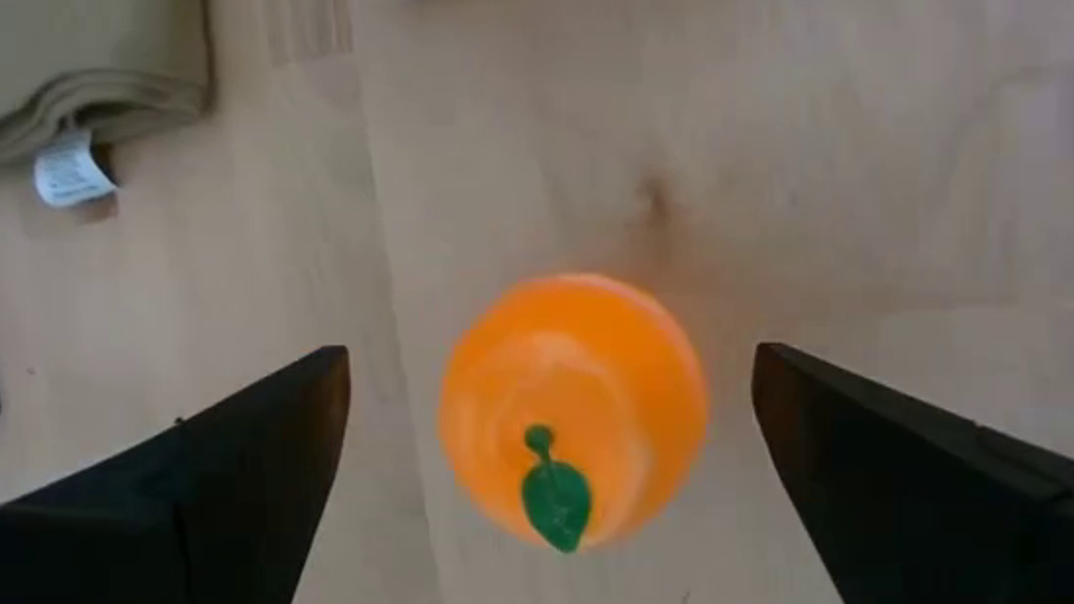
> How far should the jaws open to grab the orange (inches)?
2.0 inches
